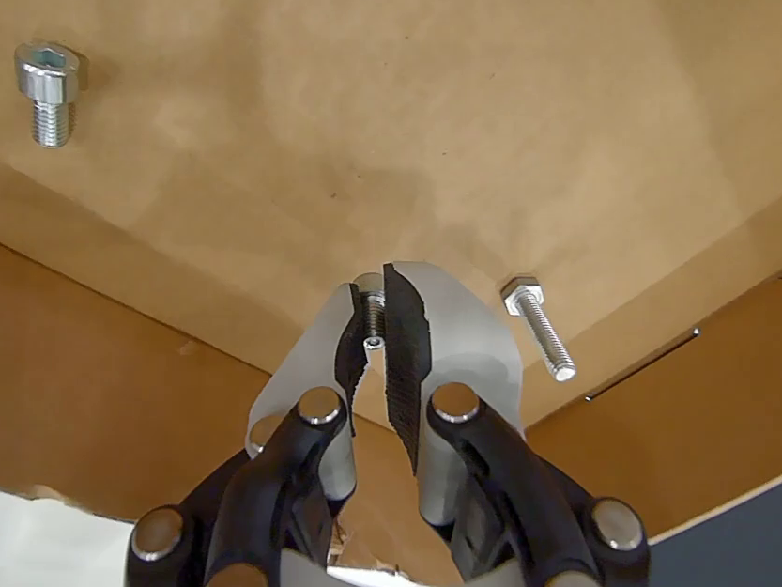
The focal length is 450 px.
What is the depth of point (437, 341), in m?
0.097
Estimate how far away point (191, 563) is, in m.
0.067
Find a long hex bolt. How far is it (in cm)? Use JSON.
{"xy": [538, 332], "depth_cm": 14.8}
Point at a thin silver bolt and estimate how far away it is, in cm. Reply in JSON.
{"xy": [371, 317], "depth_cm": 12.0}
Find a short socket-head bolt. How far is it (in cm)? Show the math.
Position in the image: (51, 88)
Endpoints: (50, 42), (50, 147)
Size in pixels = 147 - 42 = 105 px
True size: about 2.3 cm
Distance from the camera = focal length * true size / size in pixels = 450 * 2.3 / 105 = 9.9 cm
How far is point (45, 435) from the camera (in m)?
0.103
